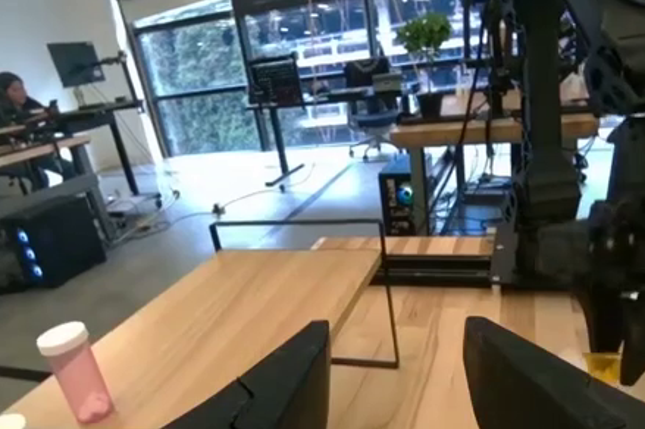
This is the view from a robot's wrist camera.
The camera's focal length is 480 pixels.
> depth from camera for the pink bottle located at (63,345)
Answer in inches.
Maybe 11.0 in.
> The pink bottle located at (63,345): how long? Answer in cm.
around 6.5 cm
